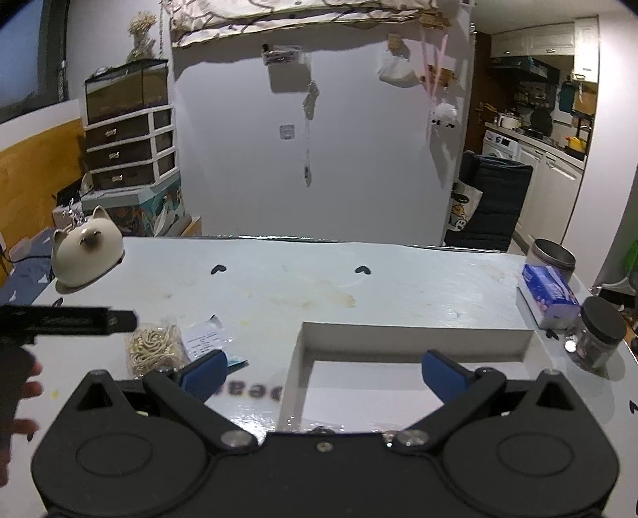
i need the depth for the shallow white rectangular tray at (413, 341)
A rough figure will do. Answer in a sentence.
The photo places the shallow white rectangular tray at (413, 341) at a depth of 14 in.

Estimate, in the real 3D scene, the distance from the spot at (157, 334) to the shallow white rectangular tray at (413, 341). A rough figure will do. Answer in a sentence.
From the spot at (157, 334) to the shallow white rectangular tray at (413, 341) it is 13 in.

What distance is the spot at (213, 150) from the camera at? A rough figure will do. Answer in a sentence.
The camera sees the spot at (213, 150) at a depth of 44 in.

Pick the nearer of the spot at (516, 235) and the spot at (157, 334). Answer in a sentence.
Measured from the camera, the closer of the spot at (516, 235) and the spot at (157, 334) is the spot at (157, 334).

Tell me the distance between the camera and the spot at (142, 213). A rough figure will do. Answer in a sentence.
From the viewpoint of this photo, the spot at (142, 213) is 36 in away.

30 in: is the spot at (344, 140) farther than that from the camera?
Yes.

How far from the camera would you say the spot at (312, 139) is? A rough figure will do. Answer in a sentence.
Along the camera's viewing axis, the spot at (312, 139) is 42 in out.

